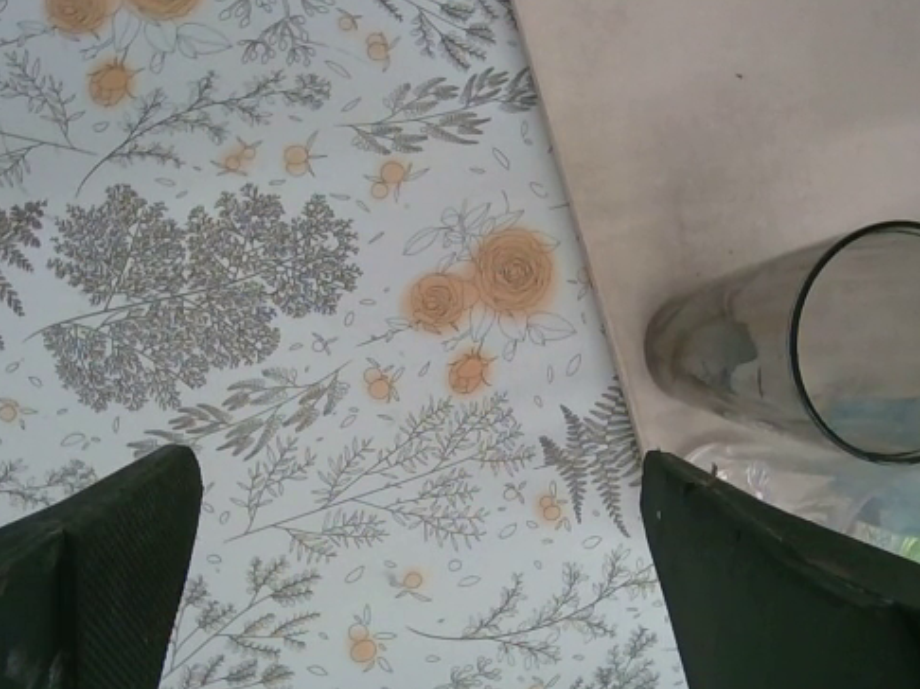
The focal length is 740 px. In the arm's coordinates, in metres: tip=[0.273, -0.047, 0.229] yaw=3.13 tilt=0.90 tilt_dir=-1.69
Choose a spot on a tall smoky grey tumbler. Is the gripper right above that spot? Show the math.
Tall smoky grey tumbler: pixel (862, 341)
Going straight down, the gripper lands at: (363, 417)
Gap right in the image ≈ 0.218 m
Gap up in the image ≈ 0.034 m
Image right, in the arm's axes = (cos(yaw), sin(yaw)) = (cos(3.13), sin(3.13)) = (-1.000, 0.012)
Image up, in the arm's axes = (-sin(yaw), cos(yaw)) = (-0.012, -1.000)
Move = gap right × image right + gap up × image up = 0.218 × (-1.000, 0.012) + 0.034 × (-0.012, -1.000) = (-0.218, -0.031) m
Goal = tip + move = (0.273, -0.047) + (-0.218, -0.031) = (0.055, -0.078) m
Length of the move = √((-0.218)² + (-0.031)²) = 0.220 m
Lined up (within 0.02 m)? 0.220 ≥ 0.02, so no
